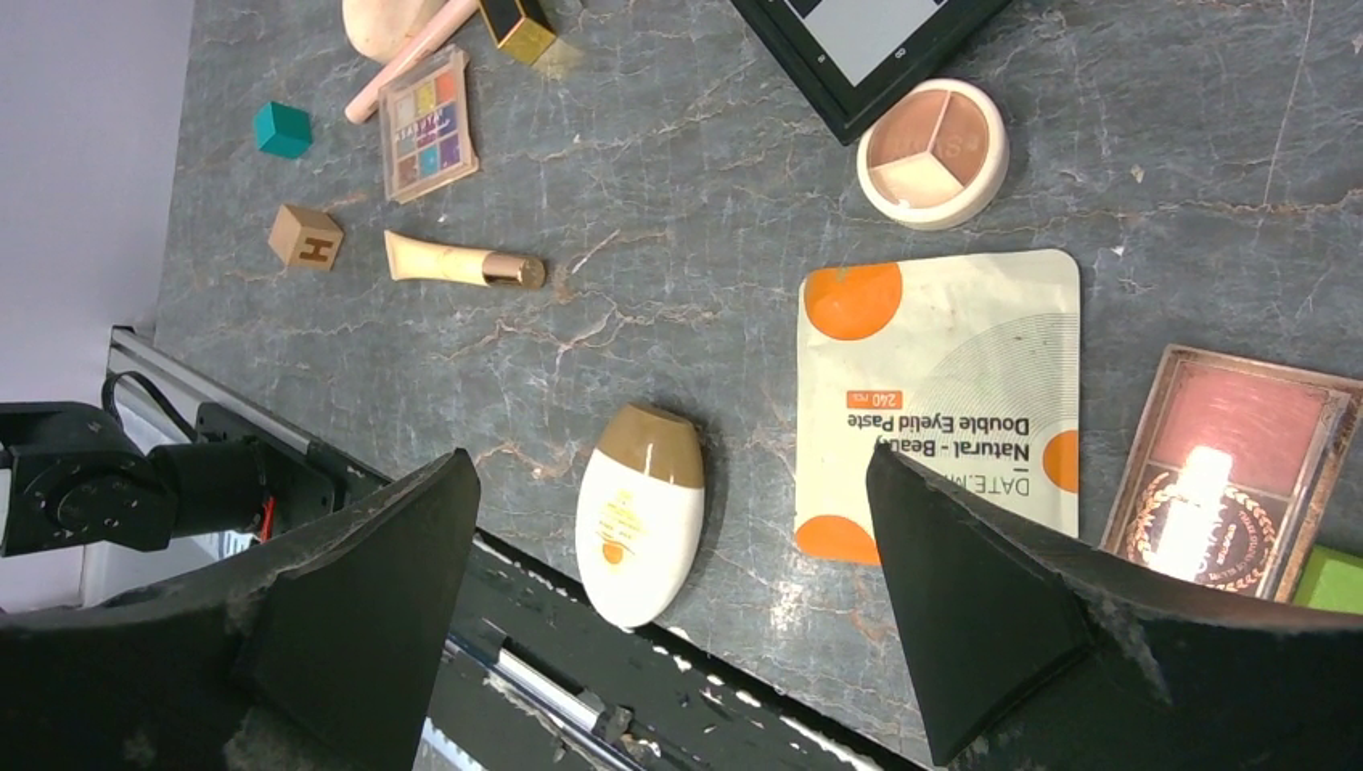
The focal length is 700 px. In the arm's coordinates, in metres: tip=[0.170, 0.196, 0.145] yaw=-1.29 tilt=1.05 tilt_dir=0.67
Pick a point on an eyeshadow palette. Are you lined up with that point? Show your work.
Eyeshadow palette: pixel (1246, 421)
Where the gripper would land, going straight down: (871, 444)
Offset right in the image ≈ 0.112 m
Offset up in the image ≈ 0.008 m
Image right, in the arm's axes = (cos(yaw), sin(yaw)) = (cos(-1.29), sin(-1.29)) = (0.277, -0.961)
Image up, in the arm's axes = (-sin(yaw), cos(yaw)) = (0.961, 0.277)
Move = offset right × image right + offset up × image up = 0.112 × (0.277, -0.961) + 0.008 × (0.961, 0.277) = (0.039, -0.105) m
New position = tip + move = (0.170, 0.196) + (0.039, -0.105) = (0.209, 0.091) m
Length of the move = √(0.039² + (-0.105)²) = 0.112 m
Lined up (within 0.02 m)? 0.112 ≥ 0.02, so no
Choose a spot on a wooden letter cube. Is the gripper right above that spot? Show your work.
Wooden letter cube: pixel (304, 233)
Where the gripper would land, going straight down: (871, 444)
Offset right in the image ≈ -0.349 m
Offset up in the image ≈ 0.127 m
Image right, in the arm's axes = (cos(yaw), sin(yaw)) = (cos(-1.29), sin(-1.29)) = (0.277, -0.961)
Image up, in the arm's axes = (-sin(yaw), cos(yaw)) = (0.961, 0.277)
Move = offset right × image right + offset up × image up = -0.349 × (0.277, -0.961) + 0.127 × (0.961, 0.277) = (0.025, 0.371) m
New position = tip + move = (0.170, 0.196) + (0.025, 0.371) = (0.195, 0.567) m
Length of the move = √(0.025² + 0.371²) = 0.372 m
Lined up (within 0.02 m)? 0.372 ≥ 0.02, so no
